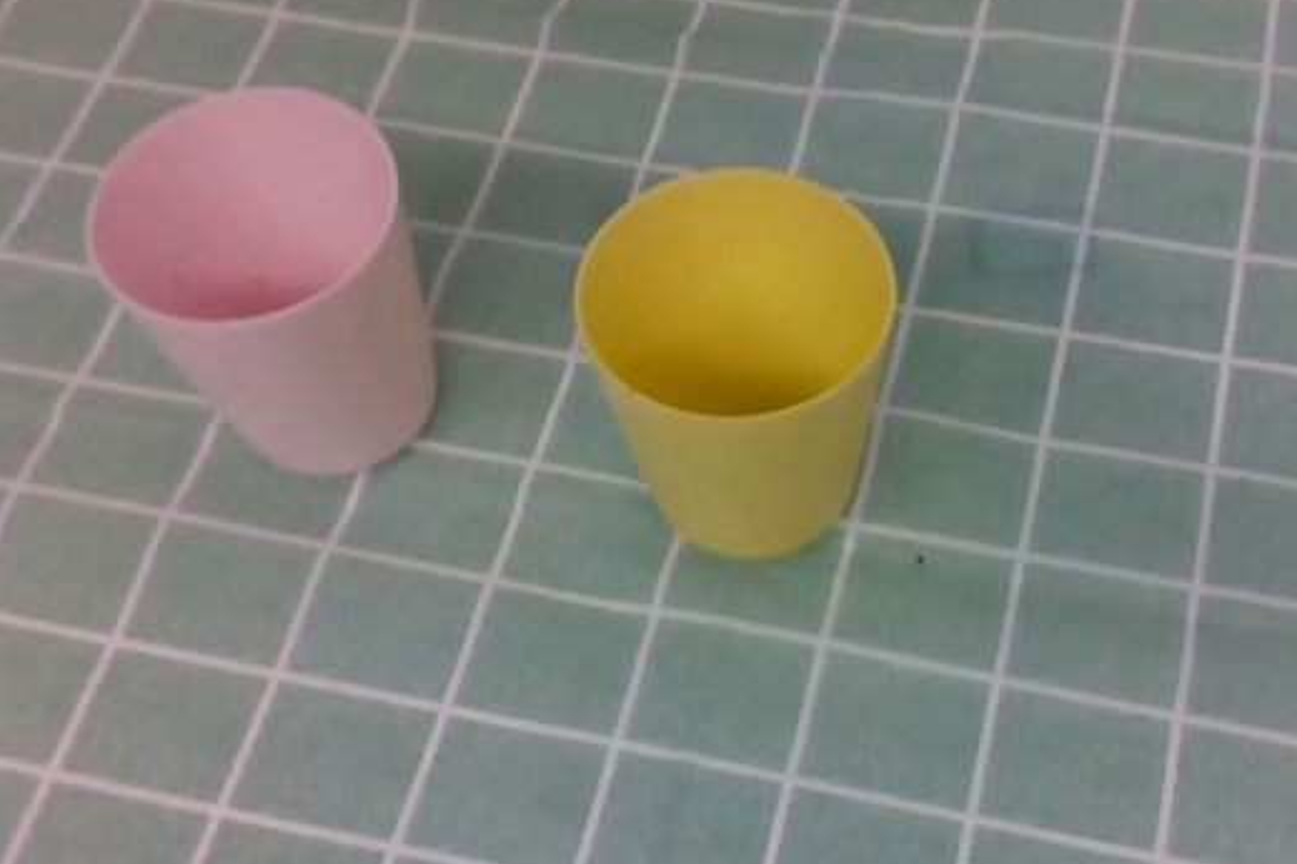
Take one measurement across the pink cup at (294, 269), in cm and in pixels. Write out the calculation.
Actual span ≈ 7.4 cm
Opposite edges: (181, 367), (398, 181)
Apparent span = √((398 - 181)² + (367 - 181)²) = 286 px
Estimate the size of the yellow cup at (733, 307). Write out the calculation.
Actual span ≈ 10.1 cm
Opposite edges: (685, 536), (763, 172)
Apparent span = √((763 - 685)² + (536 - 172)²) = 372 px
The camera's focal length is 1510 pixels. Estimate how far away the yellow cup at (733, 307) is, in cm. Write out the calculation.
Depth = focal length · actual span / apparent span = 1510 · 10.1 / 372 = 41.0 cm
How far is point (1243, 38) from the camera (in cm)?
52.6
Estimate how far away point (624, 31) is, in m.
0.532
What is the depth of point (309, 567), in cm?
43.4
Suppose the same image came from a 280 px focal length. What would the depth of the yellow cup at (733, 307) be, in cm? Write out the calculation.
Depth = focal length · actual span / apparent span = 280 · 10.1 / 372 = 7.6 cm
